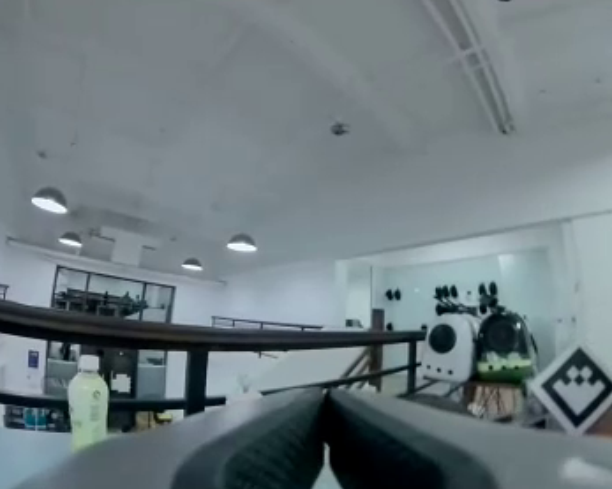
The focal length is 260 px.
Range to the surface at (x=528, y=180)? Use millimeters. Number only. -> 2611
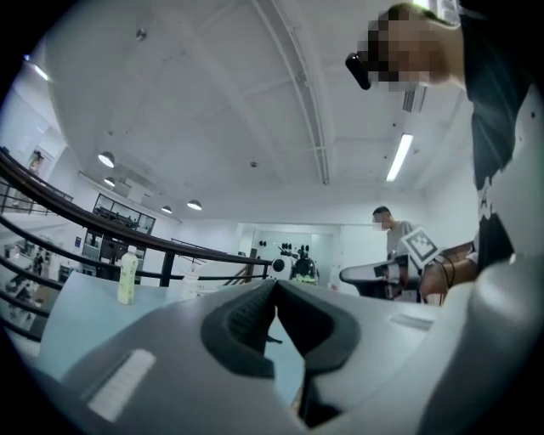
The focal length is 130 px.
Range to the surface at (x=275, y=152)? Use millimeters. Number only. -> 3194
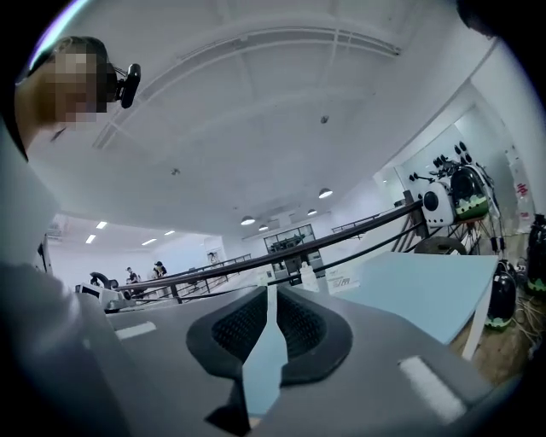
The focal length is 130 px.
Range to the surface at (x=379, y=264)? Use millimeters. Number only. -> 719
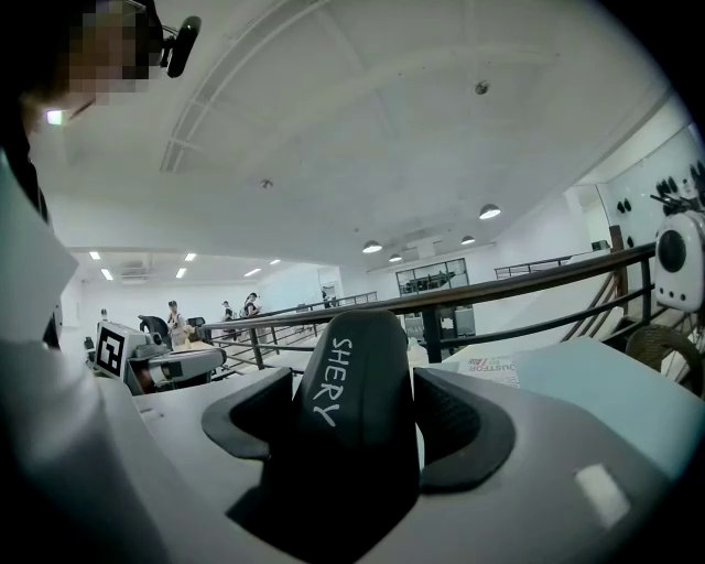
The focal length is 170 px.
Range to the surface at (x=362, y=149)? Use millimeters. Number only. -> 2540
